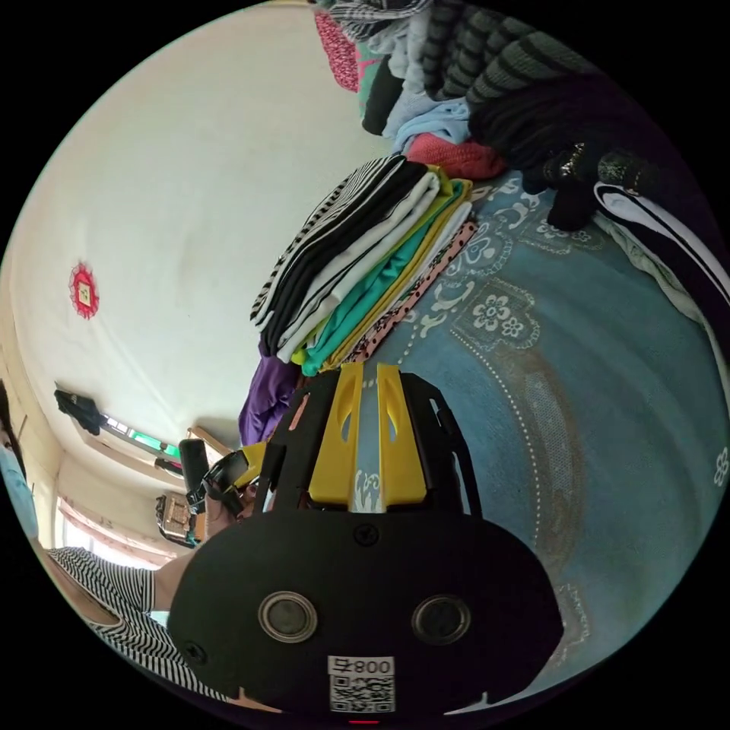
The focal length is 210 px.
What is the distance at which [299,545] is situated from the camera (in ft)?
0.137

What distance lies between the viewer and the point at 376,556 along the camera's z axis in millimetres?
40
